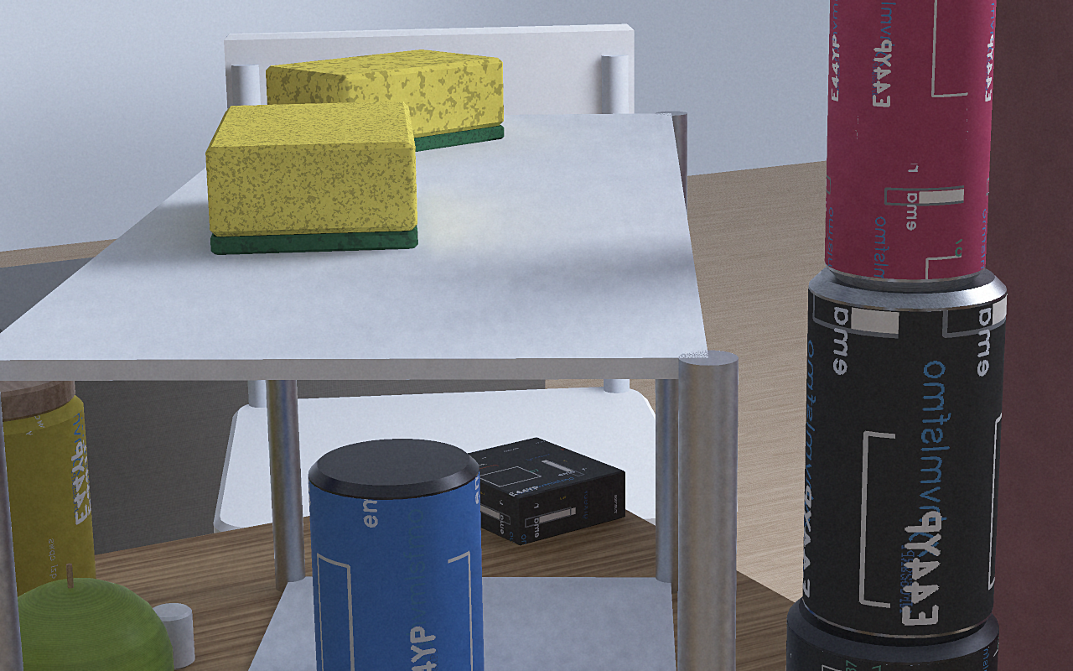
camera distance point (313, 668) minus the can located at (903, 458)	26.7 centimetres
more remote of the sponge located at (313, 179) and point (488, 665)	point (488, 665)
sensor-to-box located at (545, 491) distance	109.9 centimetres
point (261, 536) vs point (427, 414) nearer	point (261, 536)
